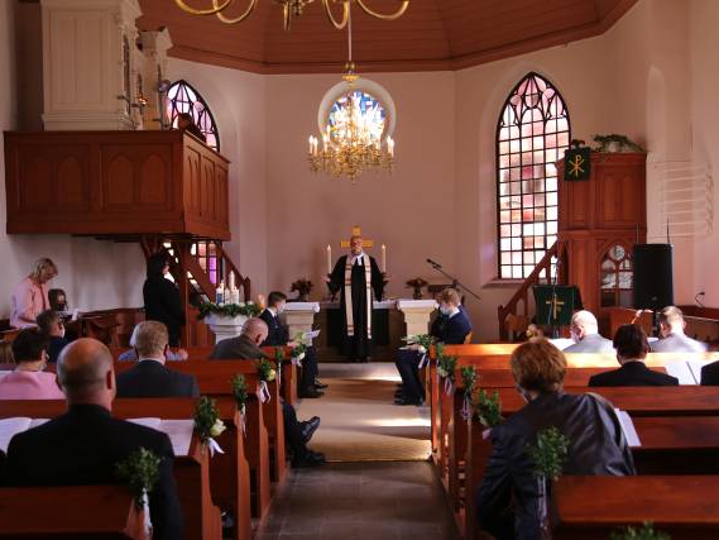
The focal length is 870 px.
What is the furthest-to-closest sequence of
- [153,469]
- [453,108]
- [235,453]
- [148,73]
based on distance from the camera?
[453,108]
[148,73]
[235,453]
[153,469]

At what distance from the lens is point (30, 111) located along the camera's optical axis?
37.5 feet

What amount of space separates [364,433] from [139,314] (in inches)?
224

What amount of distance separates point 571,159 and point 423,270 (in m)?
4.76

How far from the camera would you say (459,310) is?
372 inches

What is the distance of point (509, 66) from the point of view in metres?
15.5

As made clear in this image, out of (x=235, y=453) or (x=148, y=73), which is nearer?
(x=235, y=453)

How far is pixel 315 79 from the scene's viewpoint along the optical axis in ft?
53.6

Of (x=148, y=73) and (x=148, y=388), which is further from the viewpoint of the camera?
(x=148, y=73)

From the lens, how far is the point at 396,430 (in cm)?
821

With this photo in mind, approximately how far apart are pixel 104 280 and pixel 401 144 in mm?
6303

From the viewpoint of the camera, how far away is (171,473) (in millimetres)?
3058

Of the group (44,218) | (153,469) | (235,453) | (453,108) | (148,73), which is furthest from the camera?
(453,108)

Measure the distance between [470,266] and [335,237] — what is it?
8.52 ft

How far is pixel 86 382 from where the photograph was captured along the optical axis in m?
3.06

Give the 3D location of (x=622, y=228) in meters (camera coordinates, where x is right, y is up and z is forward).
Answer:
(3.70, 0.59, 12.21)

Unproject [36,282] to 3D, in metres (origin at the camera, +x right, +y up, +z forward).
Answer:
(-3.50, -0.14, 9.39)

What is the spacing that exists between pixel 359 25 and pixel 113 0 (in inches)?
233

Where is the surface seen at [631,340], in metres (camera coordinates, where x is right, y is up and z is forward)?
(1.55, -0.40, 4.96)

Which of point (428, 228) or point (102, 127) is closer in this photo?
point (102, 127)

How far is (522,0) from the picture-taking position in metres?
14.7

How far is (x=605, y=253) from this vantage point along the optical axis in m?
12.3

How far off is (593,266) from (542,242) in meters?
3.47
